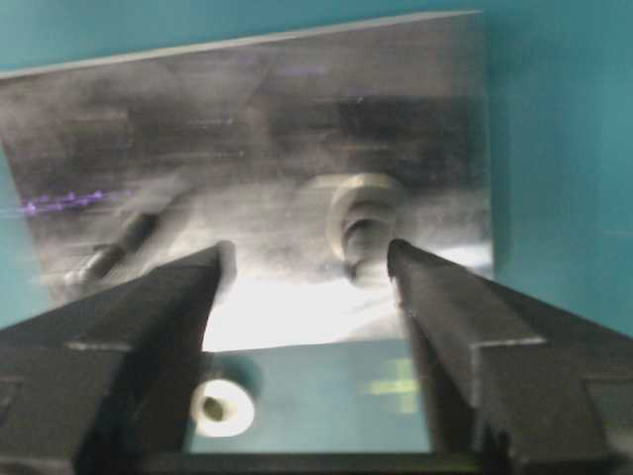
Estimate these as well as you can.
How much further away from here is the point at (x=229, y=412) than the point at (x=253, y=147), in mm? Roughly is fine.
~71 millimetres
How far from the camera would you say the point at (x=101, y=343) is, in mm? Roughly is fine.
~90 millimetres
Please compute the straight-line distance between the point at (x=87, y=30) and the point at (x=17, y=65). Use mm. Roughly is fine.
~28 millimetres
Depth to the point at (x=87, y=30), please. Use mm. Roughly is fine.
~207 millimetres
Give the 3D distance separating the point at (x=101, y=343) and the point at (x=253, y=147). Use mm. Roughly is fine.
~110 millimetres
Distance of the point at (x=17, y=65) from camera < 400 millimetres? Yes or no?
yes
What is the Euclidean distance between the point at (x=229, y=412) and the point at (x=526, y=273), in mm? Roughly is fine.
~128 millimetres
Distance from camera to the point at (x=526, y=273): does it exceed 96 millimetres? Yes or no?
yes
